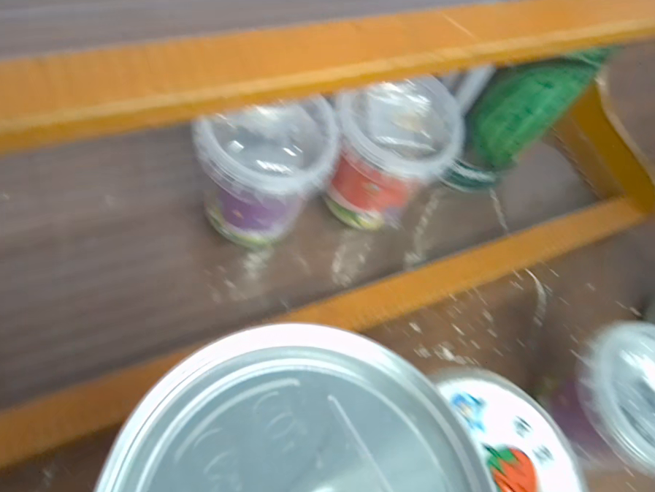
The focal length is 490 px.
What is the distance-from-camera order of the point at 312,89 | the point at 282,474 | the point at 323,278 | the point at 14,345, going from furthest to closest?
1. the point at 323,278
2. the point at 14,345
3. the point at 312,89
4. the point at 282,474

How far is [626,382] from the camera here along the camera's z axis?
254mm

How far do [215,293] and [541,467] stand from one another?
174mm

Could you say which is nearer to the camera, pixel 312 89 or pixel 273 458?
pixel 273 458

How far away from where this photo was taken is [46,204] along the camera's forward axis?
265mm

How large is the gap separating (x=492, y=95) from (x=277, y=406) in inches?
9.28

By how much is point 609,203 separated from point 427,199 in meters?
0.131

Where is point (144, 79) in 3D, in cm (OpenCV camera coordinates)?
(-4.8, -4.0, 12.7)

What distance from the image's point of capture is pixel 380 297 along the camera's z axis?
0.277 meters

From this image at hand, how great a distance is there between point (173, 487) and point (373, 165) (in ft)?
0.613

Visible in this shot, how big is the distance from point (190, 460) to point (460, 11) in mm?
163

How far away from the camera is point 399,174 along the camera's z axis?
9.78 inches

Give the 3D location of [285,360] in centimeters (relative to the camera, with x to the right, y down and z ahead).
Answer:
(-0.8, 2.1, 9.6)

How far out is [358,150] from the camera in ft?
0.805

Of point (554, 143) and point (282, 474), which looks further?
point (554, 143)

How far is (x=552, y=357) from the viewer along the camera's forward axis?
1.051 feet

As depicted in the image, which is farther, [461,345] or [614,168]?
[614,168]

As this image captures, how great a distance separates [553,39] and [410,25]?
5.9 centimetres

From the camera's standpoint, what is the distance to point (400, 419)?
3.66 inches

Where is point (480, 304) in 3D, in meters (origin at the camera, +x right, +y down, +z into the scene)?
(0.097, 0.036, 0.323)

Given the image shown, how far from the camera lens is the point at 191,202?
0.293 m

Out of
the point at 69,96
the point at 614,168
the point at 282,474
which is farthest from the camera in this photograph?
the point at 614,168

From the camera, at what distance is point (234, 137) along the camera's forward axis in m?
0.227
